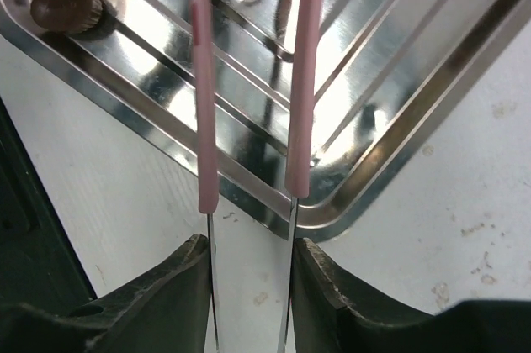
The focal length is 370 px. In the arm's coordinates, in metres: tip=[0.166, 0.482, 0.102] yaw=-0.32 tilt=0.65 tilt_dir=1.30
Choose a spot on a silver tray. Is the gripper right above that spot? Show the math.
Silver tray: pixel (410, 46)
Going straight down, the gripper lands at: (256, 197)
Gap right in the image ~ 0.088 m
Gap up in the image ~ 0.090 m
Image right, in the arm's axes = (cos(yaw), sin(yaw)) = (cos(-0.32), sin(-0.32)) = (0.949, -0.315)
Image up, in the arm's axes = (-sin(yaw), cos(yaw)) = (0.315, 0.949)
Move = gap right * image right + gap up * image up = 0.088 * (0.949, -0.315) + 0.090 * (0.315, 0.949) = (0.112, 0.058) m
Goal = tip + move = (0.166, 0.482) + (0.112, 0.058) = (0.278, 0.540) m
Distance to move = sqrt(0.112**2 + 0.058**2) = 0.126 m
Lined up (within 0.02 m)? 0.126 >= 0.02, so no
